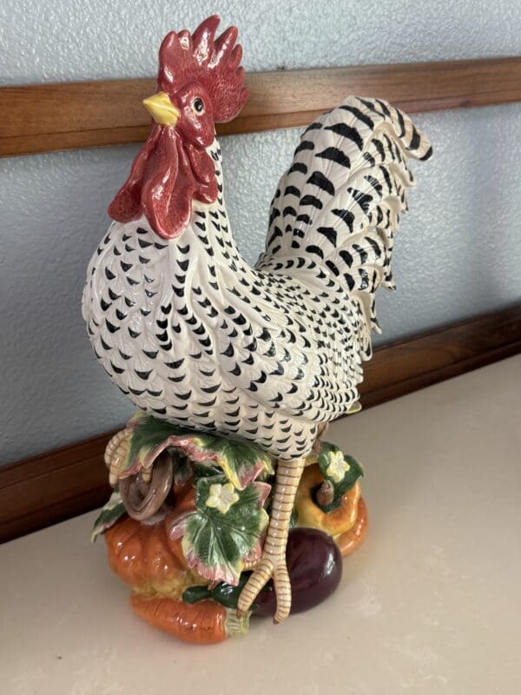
Camera-to-purple eggplant seen at <306, 572> range in inches? Digits only.
35.3

how far away is the ceramic rooster figurine seen at <234, 307> from the camera in this shot
Report lengths in inches. Digits only.
31.5

how long the ceramic rooster figurine seen at <234, 307> in real life
Report lengths in inches. Digits only.
16.2

Let me check the distance from the ceramic rooster figurine seen at <234, 307> to the purple eggplant seen at <306, 572>. Report lengths in inches. Digits only.
9.1

